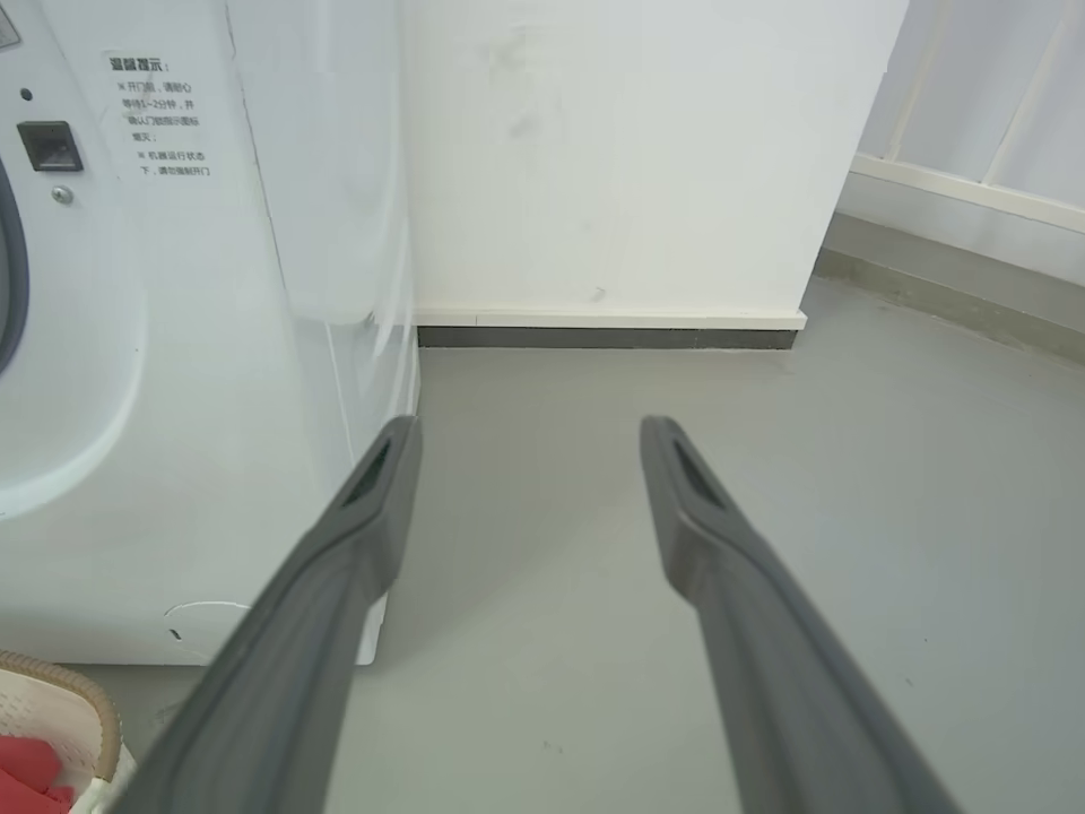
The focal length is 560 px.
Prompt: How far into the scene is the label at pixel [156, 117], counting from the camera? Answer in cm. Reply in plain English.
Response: The label at pixel [156, 117] has a depth from the camera of 23.1 centimeters.

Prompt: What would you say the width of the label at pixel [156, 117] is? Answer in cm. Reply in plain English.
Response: Measured across, the label at pixel [156, 117] comes to 4.0 centimeters.

